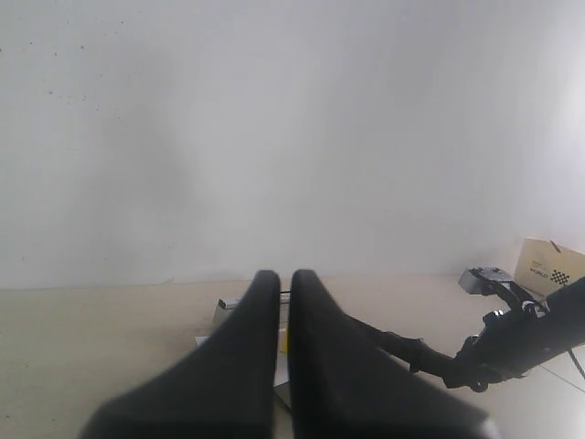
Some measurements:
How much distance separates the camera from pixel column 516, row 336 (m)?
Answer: 0.487 m
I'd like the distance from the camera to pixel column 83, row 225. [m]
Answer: 0.652 m
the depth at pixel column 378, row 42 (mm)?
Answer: 845 mm
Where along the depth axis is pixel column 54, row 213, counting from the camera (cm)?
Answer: 62.3 cm
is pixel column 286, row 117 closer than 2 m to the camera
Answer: Yes
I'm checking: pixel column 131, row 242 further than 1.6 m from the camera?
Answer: No
